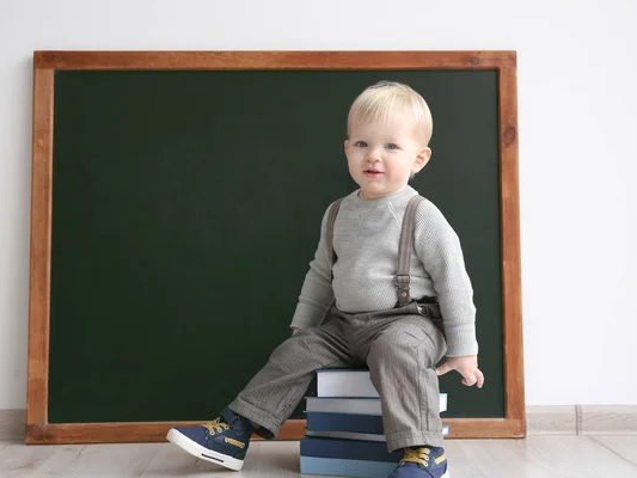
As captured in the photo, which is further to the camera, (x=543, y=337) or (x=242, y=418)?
(x=543, y=337)

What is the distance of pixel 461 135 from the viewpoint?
178 cm

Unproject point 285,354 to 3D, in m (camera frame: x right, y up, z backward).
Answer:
(-0.07, -0.24, -1.44)

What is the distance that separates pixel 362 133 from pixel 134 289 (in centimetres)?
72

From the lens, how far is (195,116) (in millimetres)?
1764

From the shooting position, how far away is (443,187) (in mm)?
1769

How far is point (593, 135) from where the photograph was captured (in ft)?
5.98

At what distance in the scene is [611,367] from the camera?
1.79 metres

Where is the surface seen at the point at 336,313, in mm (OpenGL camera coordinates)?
(40, -167, -1518)

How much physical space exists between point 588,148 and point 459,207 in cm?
39

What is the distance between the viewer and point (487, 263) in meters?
1.76

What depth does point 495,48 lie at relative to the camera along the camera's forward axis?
5.95 ft

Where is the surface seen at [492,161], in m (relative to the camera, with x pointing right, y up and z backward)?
(0.46, 0.20, -1.78)

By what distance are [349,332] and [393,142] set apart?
414 mm

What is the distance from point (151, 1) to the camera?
1786 millimetres

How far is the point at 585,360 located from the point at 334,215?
31.1 inches

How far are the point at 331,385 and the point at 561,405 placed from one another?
731 mm

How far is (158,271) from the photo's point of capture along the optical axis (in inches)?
68.1

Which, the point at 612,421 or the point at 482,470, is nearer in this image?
the point at 482,470

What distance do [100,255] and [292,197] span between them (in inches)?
20.0

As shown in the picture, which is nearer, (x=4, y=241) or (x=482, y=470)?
(x=482, y=470)
